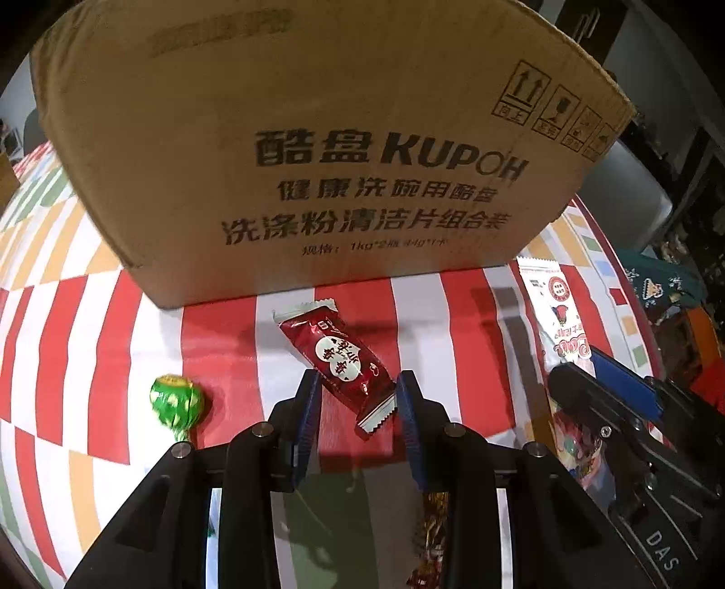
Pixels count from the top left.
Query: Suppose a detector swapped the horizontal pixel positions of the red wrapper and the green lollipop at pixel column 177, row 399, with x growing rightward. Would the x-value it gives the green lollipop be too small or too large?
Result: too large
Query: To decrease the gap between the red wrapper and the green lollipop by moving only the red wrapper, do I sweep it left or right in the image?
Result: left
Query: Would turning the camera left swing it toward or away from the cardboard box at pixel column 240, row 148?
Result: toward
